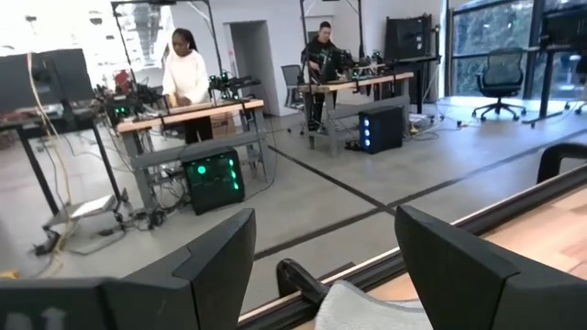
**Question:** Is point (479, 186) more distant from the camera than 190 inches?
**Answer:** nope

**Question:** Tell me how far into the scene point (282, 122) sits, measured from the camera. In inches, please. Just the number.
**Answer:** 208.3

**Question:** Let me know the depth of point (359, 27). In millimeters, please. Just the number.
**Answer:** 4093

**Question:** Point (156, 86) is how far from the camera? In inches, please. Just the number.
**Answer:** 119.1

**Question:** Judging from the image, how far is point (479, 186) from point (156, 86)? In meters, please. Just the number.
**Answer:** 3.101

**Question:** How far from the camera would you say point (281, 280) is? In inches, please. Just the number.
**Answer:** 14.2

